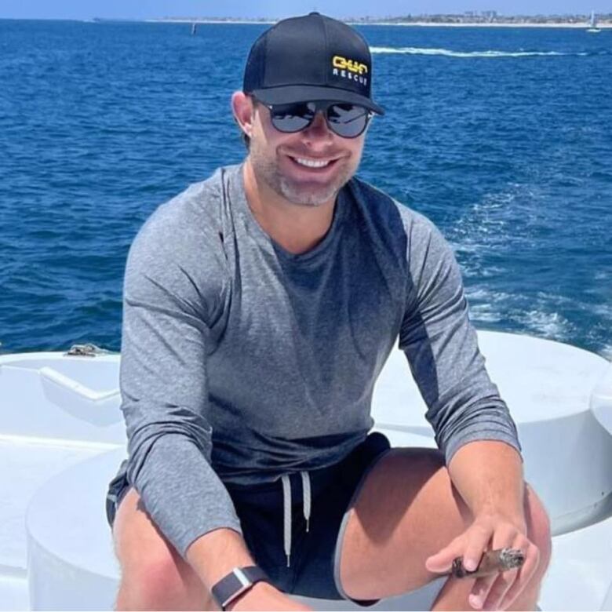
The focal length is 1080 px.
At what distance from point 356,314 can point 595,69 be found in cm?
5960

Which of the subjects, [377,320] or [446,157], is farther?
[446,157]

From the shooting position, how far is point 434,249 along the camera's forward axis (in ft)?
7.14

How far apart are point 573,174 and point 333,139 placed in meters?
15.4

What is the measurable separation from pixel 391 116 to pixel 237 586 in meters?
30.1

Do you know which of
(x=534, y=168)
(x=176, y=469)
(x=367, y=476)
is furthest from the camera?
(x=534, y=168)

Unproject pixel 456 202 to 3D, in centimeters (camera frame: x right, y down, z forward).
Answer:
(217, -150, 1554)

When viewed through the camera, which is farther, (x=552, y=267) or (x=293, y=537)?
(x=552, y=267)

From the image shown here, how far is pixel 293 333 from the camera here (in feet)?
6.81

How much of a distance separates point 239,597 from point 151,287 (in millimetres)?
588

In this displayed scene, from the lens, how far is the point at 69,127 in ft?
94.5

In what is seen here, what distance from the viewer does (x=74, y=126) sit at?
29125mm

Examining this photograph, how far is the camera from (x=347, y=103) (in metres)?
1.99

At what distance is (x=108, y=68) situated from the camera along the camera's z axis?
2222 inches

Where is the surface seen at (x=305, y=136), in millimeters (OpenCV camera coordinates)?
(-1, -316, 2012)

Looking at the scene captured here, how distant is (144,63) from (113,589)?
202 feet

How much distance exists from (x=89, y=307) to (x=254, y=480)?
7.61m

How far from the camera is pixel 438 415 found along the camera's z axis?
85.0 inches

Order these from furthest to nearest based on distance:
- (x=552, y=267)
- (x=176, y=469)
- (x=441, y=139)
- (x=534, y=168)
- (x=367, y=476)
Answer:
(x=441, y=139) → (x=534, y=168) → (x=552, y=267) → (x=367, y=476) → (x=176, y=469)

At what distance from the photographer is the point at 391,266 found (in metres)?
2.14

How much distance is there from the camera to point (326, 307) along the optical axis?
2104 millimetres

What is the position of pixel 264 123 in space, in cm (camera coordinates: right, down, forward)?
(-8, -34, 202)
